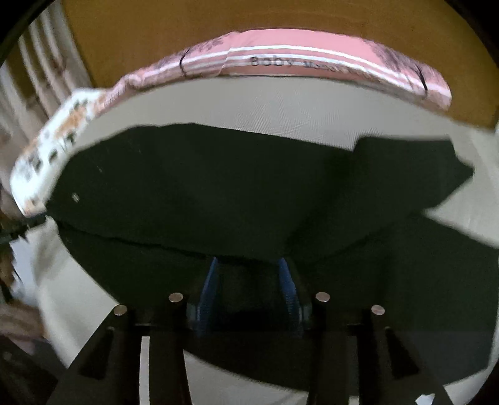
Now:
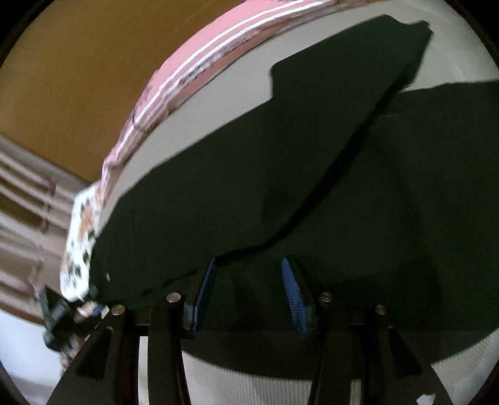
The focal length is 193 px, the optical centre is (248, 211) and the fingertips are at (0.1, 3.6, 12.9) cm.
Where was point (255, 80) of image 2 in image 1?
[323, 111]
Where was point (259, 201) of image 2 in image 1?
[289, 231]
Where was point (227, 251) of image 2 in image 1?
[238, 255]
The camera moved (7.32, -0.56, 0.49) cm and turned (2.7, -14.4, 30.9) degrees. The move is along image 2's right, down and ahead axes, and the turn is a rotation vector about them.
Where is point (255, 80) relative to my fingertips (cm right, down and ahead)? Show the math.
Match in image 1: (323, 111)
Lens distortion: large, but it mostly cancels out here
Without the rotation = (323, 111) rotated by (-2.7, 14.4, -30.9) degrees = (312, 74)
Parallax in x = 312 − 255 = 57 px
Pixels from centre = 312 − 248 = 64 px
Depth = (focal length × move right − pixels from centre × move ahead) ÷ parallax = (193 × 7.32 − 64 × 0.49) ÷ 57 = (1412.76 − 31.36) ÷ 57 = 1381.4 ÷ 57 = 24.2 cm
Right of the camera ≈ 1.1 cm
Down from the camera ≈ -19.9 cm
From the fingertips = (right, down, depth) − fingertips = (1.1, -19.9, 24.2) − (0.1, 3.6, 12.9) = (1.0, -23.5, 11.3) cm
Between the fingers? no
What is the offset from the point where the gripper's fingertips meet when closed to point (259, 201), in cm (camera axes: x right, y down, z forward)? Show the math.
Match in image 1: (289, 231)
Lens distortion: small
Without the rotation = (289, 231) rotated by (-2.7, 14.4, -30.9) degrees = (349, 202)
Parallax in x = 349 − 259 = 90 px
Pixels from centre = 349 − 248 = 101 px
Depth = (focal length × move right − pixels from centre × move ahead) ÷ parallax = (193 × 7.32 − 101 × 0.49) ÷ 90 = (1412.76 − 49.49) ÷ 90 = 1363.27 ÷ 90 = 15.1 cm
Right of the camera = (x − centre x) × depth ÷ focal length = (259 − 248) × 15.1 ÷ 193 = 0.9 cm
Down from the camera = (y − centre y) × depth ÷ focal length = (201 − 211) × 15.1 ÷ 193 = -0.8 cm
From the fingertips = (right, down, depth) − fingertips = (0.9, -0.8, 15.1) − (0.1, 3.6, 12.9) = (0.8, -4.4, 2.2) cm
Between the fingers? no
